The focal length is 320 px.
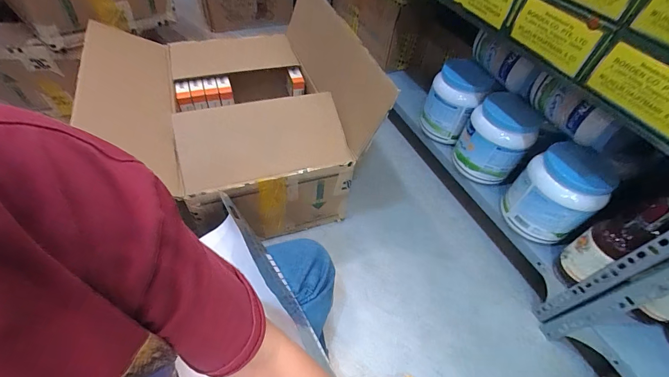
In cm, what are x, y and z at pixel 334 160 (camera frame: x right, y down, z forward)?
(0.0, -5.6, 64.3)

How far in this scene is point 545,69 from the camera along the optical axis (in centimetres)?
59.0

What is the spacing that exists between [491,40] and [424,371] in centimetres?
68.6

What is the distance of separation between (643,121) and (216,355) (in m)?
0.563

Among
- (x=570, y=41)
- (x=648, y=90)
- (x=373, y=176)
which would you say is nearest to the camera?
(x=648, y=90)

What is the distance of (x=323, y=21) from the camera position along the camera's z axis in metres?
0.796

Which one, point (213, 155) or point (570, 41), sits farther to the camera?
point (213, 155)

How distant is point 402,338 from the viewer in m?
0.646

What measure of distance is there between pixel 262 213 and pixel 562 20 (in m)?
0.596

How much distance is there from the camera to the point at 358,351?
2.048ft

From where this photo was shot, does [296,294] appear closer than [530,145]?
Yes

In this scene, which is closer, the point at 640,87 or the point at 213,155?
the point at 640,87

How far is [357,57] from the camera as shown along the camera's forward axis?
0.775m

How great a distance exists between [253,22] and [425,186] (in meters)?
0.960

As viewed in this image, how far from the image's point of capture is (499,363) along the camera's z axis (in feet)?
2.064

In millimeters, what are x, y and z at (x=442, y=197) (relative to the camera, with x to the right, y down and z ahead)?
(302, 26, 894)

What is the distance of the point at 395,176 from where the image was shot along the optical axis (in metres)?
0.914

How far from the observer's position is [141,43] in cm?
80.1

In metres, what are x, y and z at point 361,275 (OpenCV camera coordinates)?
(0.062, 0.196, 0.723)

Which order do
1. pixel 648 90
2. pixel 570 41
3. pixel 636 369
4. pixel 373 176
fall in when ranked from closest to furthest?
pixel 648 90 → pixel 570 41 → pixel 636 369 → pixel 373 176

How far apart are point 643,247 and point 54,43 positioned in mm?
1240

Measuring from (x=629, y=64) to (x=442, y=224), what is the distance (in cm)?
51.1

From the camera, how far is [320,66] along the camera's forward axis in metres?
1.014
